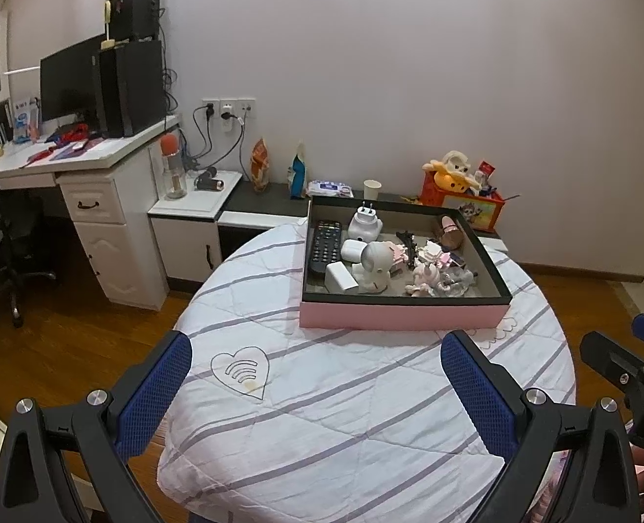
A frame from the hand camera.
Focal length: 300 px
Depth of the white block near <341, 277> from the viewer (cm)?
38.1 centimetres
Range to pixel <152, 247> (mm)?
1117 millimetres
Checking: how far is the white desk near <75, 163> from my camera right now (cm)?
73.1 centimetres
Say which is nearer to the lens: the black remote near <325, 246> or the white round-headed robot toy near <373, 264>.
the white round-headed robot toy
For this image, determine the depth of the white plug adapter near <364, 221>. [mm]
478 millimetres
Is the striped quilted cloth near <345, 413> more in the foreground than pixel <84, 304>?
yes
